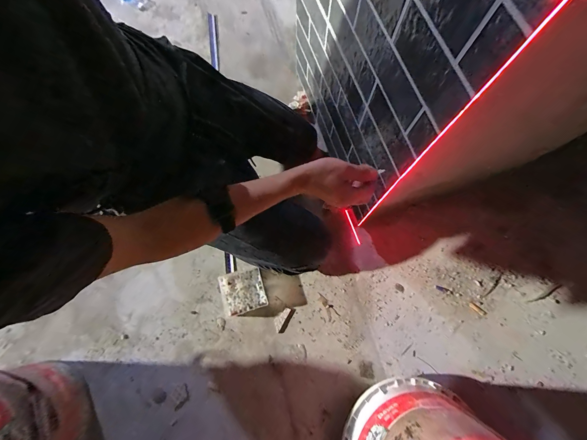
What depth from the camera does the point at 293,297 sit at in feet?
2.332

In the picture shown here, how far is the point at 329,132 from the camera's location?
2.284 ft

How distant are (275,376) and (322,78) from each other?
0.756 metres

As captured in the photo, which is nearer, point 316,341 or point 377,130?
point 377,130

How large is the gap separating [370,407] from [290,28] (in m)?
1.239

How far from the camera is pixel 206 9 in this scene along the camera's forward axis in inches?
39.57

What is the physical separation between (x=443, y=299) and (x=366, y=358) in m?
0.260

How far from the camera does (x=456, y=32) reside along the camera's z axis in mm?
242

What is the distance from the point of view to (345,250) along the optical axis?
74.4 cm

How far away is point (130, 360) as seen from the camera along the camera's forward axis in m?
0.650

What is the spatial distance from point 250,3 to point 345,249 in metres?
1.013

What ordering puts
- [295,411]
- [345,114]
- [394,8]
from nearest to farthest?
1. [394,8]
2. [345,114]
3. [295,411]

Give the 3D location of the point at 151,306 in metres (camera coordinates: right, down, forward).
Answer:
(-0.381, 0.233, 0.706)

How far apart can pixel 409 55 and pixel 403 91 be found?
0.041 metres

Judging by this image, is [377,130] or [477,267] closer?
[377,130]

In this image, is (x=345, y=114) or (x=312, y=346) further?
(x=312, y=346)

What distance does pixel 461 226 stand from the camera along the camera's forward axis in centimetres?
74.4

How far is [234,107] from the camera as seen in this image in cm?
57.4

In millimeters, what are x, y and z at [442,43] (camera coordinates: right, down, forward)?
(147, -174, 260)

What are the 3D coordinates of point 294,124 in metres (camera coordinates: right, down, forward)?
(0.002, -0.242, 0.666)

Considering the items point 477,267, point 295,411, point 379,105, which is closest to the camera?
point 379,105

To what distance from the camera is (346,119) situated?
1.831 feet

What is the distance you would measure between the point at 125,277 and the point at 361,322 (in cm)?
64.9
